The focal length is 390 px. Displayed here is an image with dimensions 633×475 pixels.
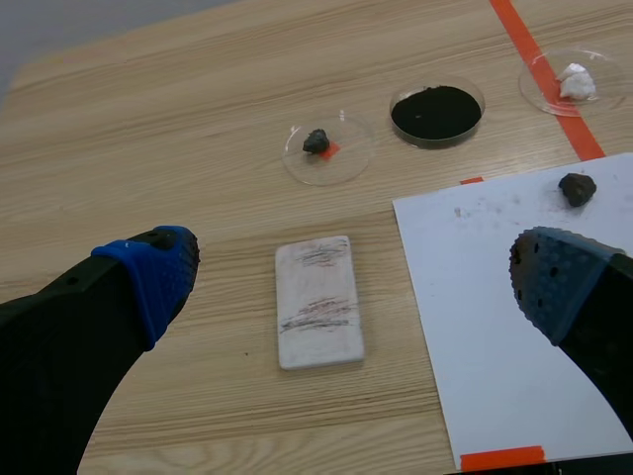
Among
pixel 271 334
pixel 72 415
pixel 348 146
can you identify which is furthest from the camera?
pixel 348 146

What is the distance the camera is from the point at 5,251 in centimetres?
40.8

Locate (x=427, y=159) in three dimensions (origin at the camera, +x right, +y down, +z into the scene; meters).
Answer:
(0.100, -0.079, 0.360)

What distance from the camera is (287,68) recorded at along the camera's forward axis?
0.46m

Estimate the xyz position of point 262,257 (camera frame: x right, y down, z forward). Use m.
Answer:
(-0.050, 0.011, 0.343)

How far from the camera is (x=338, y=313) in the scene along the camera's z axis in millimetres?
289

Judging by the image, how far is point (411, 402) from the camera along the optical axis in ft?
0.87

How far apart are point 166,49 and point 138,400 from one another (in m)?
0.46

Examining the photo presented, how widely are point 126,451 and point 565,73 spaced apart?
0.50 metres

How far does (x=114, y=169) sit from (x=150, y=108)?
0.10 m

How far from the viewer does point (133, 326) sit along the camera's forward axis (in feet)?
0.29

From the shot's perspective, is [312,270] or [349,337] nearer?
[349,337]

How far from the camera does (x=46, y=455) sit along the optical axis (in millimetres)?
67

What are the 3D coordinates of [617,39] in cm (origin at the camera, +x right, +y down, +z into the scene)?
(29.9, -20.6, 38.7)

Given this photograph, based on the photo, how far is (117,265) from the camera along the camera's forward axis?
0.264 ft

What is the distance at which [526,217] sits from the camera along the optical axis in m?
0.31

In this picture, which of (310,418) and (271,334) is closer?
(310,418)

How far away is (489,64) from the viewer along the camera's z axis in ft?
1.32

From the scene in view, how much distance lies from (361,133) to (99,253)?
340 millimetres

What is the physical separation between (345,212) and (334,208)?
0.037 feet

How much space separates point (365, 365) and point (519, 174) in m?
0.21

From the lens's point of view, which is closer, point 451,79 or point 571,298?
point 571,298

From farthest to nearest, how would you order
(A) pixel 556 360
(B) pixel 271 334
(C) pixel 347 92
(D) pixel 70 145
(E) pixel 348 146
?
(D) pixel 70 145 → (C) pixel 347 92 → (E) pixel 348 146 → (B) pixel 271 334 → (A) pixel 556 360
